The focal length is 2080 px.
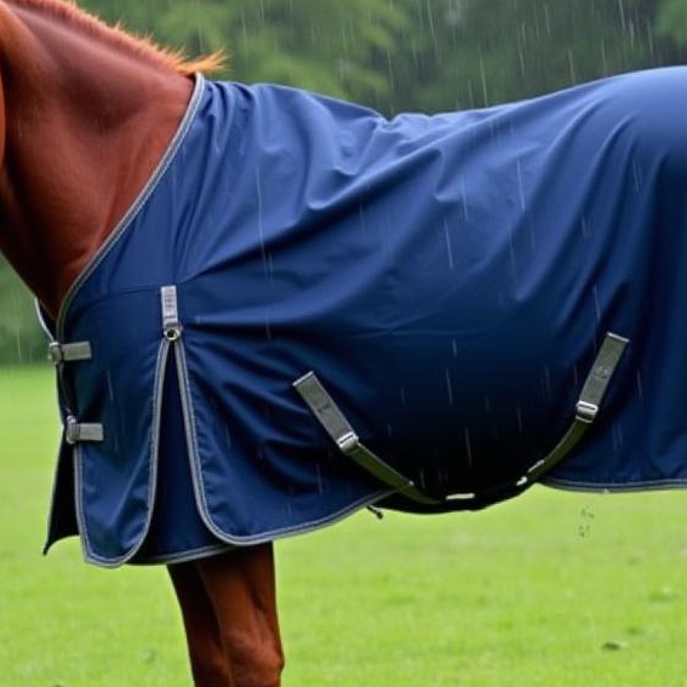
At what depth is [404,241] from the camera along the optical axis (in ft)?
20.2

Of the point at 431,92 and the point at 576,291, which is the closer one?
the point at 576,291

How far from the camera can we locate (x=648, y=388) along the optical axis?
6134mm

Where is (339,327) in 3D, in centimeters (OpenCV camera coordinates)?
(-1, -5, 612)

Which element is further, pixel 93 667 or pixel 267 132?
pixel 93 667

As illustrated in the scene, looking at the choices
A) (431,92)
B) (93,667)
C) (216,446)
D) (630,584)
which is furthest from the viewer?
(431,92)

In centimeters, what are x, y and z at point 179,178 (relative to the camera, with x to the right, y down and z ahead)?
(-49, -49, 623)

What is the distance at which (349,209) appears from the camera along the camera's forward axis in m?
6.19

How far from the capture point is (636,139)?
20.1 feet

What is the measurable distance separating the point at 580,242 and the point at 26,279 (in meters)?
1.70

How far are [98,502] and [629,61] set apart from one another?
4717cm

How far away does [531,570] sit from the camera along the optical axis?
13.5m

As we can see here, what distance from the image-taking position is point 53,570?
14673 mm

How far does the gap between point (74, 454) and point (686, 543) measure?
879 cm

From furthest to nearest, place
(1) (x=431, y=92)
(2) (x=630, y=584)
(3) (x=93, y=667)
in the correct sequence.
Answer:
(1) (x=431, y=92)
(2) (x=630, y=584)
(3) (x=93, y=667)

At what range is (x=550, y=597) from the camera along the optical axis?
1225cm

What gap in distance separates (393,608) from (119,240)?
6.37 meters

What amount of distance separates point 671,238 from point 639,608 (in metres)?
5.84

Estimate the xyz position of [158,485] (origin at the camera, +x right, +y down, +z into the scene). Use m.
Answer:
(-0.53, 0.41, 6.02)

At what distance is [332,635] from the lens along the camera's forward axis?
11243mm

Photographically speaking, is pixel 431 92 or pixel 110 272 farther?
pixel 431 92

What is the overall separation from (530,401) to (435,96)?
4722 centimetres

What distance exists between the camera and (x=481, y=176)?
626 centimetres
